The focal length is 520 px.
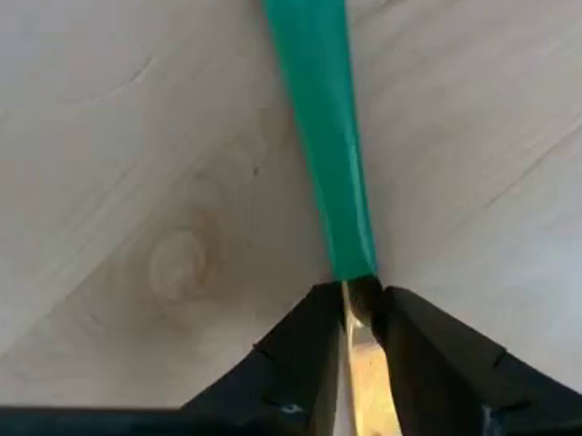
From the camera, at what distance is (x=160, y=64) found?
8.8 centimetres

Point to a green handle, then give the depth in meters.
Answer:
(310, 89), 0.089 meters

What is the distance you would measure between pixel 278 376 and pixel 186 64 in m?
0.05

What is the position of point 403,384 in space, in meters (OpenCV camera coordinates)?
(0.019, 0.028, 0.087)

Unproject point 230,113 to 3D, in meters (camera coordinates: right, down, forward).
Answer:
(-0.011, -0.019, 0.092)

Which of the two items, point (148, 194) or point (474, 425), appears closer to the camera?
point (474, 425)

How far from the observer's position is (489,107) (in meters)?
0.10

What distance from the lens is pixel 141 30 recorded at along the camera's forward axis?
0.281 feet

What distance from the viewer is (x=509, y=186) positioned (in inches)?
4.09

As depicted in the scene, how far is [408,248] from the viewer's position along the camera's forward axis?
10.6cm

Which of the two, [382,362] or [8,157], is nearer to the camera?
[8,157]

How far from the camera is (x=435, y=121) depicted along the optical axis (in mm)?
97

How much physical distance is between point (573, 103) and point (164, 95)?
0.256 ft

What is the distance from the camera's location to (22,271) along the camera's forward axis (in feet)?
0.32

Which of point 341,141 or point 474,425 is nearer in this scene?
point 474,425

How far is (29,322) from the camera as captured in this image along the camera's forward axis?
0.333 feet
